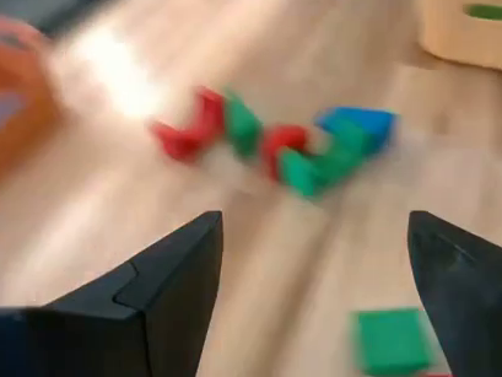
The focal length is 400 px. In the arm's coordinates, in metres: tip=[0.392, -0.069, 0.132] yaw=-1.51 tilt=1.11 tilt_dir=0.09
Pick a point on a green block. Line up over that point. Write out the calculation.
Green block: pixel (394, 353)
Where the gripper would land: below the image
Gap right in the image ≈ 0.036 m
Gap up in the image ≈ 0.005 m
Image right, in the arm's axes = (cos(yaw), sin(yaw)) = (cos(-1.51), sin(-1.51)) = (0.061, -0.998)
Image up, in the arm's axes = (-sin(yaw), cos(yaw)) = (0.998, 0.061)
Move = gap right × image right + gap up × image up = 0.036 × (0.061, -0.998) + 0.005 × (0.998, 0.061) = (0.007, -0.036) m
Target = tip + move = (0.392, -0.069) + (0.007, -0.036) = (0.399, -0.105) m
Distance to move = √(0.007² + (-0.036)²) = 0.037 m
Lined up to begin with (within 0.02 m)? 0.037 ≥ 0.02, so no
